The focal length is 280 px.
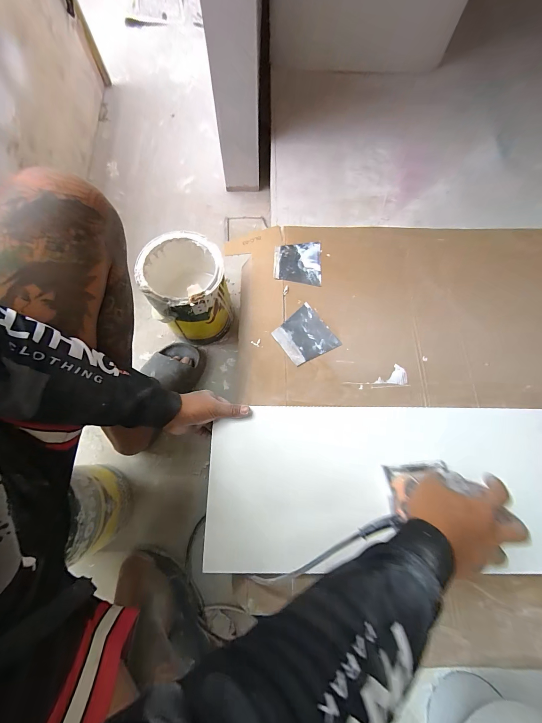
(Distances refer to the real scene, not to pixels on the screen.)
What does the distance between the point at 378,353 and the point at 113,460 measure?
603 millimetres

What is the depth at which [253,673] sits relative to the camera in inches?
7.03

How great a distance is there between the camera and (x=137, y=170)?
2.954 ft

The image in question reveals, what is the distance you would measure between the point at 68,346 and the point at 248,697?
1.099ft

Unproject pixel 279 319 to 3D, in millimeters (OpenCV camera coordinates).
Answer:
(17, -84, 572)

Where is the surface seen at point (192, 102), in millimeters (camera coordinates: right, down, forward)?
(-252, -833, 917)

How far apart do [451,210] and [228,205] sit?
1.944 ft

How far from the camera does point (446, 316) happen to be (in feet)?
1.94

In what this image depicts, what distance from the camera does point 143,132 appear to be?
1.02 metres

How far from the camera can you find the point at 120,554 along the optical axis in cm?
57.1

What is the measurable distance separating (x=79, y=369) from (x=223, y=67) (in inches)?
27.69

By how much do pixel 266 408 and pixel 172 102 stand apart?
1.12m

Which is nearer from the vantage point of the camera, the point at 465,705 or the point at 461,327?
the point at 465,705

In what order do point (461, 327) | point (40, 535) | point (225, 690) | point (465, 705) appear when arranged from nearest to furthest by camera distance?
point (225, 690), point (40, 535), point (465, 705), point (461, 327)

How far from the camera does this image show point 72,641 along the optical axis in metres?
0.28

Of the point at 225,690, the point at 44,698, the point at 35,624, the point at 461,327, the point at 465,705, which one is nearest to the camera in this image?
the point at 225,690

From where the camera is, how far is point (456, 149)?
755mm

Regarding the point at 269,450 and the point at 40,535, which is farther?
the point at 269,450

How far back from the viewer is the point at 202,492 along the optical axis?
61.6cm

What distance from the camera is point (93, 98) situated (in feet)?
3.00

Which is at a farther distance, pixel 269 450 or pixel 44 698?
pixel 269 450

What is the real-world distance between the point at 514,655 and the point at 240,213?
1044 millimetres

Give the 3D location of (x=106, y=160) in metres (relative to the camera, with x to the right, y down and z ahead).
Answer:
(-0.511, -0.625, 0.885)
